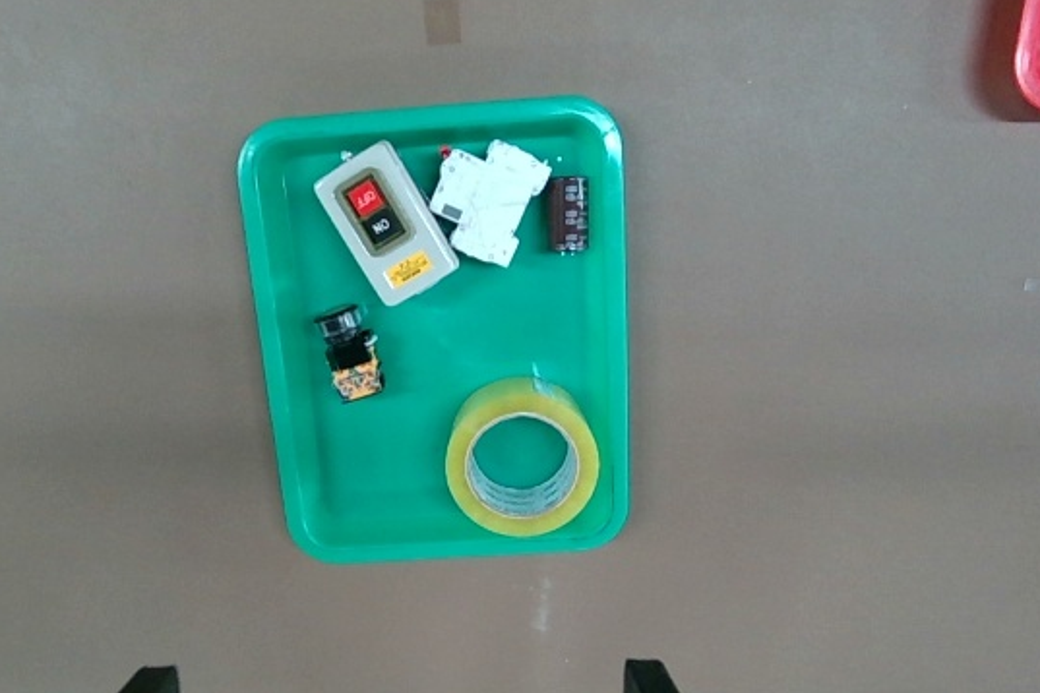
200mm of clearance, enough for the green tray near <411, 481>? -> No.
